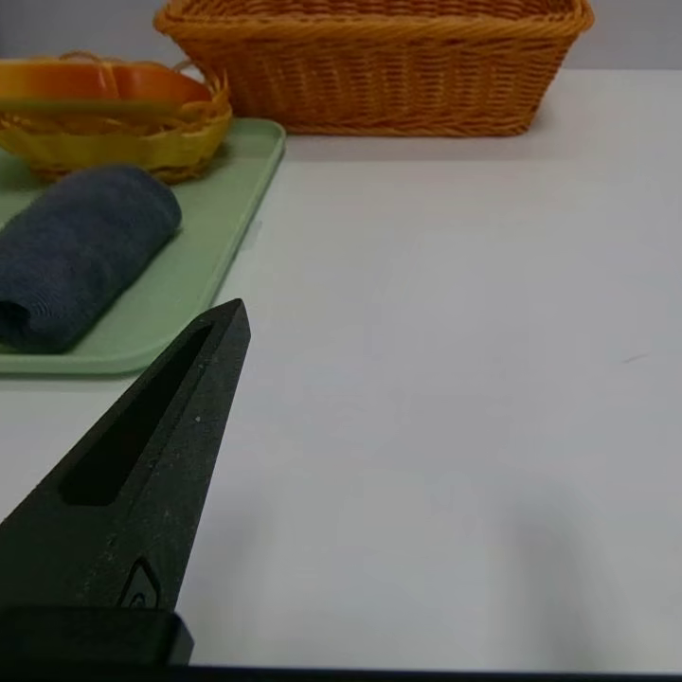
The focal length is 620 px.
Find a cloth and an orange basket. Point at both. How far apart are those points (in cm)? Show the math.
Cloth: at (69, 255), depth ~ 26.3 cm
Orange basket: at (386, 67), depth ~ 41.1 cm
Gap across the image ~ 19.4 cm
Depth gap = 41.1 - 26.3 = 14.8 cm
Straight-line distance = sqrt(gap across the image**2 + depth gap**2) = sqrt(19.4**2 + 14.8**2) = 24.4 cm
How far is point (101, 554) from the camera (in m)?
0.07
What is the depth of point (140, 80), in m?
0.34
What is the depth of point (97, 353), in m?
0.28
